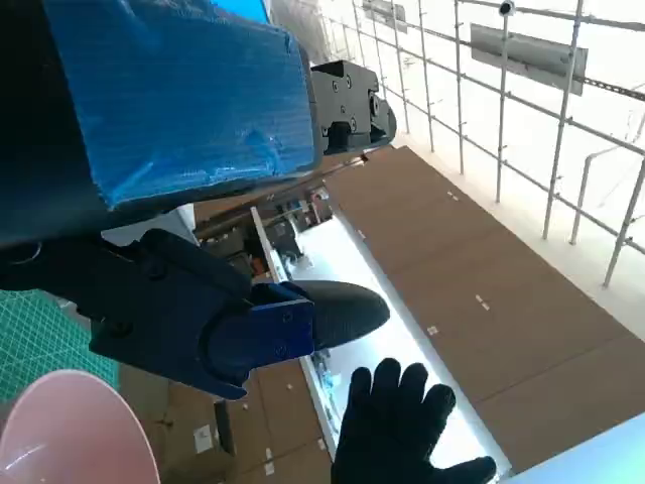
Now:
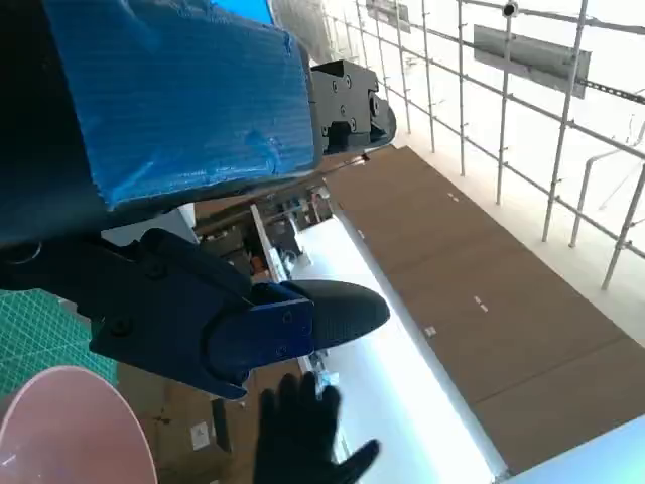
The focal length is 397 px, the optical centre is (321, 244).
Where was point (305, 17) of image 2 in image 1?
[302, 19]
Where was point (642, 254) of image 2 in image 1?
[642, 250]
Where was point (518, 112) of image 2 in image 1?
[516, 110]
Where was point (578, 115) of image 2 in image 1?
[576, 112]
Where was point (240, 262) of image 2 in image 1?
[240, 264]
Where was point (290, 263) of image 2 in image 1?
[291, 265]
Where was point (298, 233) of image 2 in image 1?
[299, 234]
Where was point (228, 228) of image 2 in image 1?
[228, 230]
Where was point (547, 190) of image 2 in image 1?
[547, 187]
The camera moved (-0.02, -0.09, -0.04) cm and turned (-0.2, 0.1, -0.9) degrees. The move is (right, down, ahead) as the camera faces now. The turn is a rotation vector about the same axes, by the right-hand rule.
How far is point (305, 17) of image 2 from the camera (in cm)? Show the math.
Same point in image 1: (302, 19)
Lens distortion: small
Without the rotation = (302, 19) rotated by (0.2, -0.1, 0.9) degrees = (305, 17)
Parallax in x = 305 - 305 = 0 px, too small to triangulate
Depth ≈ 498.8 cm
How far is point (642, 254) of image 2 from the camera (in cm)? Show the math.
Same point in image 1: (642, 250)
Lens distortion: small
Without the rotation = (642, 250) rotated by (0.2, -0.1, 0.9) degrees = (641, 254)
Parallax in x = 641 - 642 = -1 px, too small to triangulate
Depth ≈ 254.6 cm
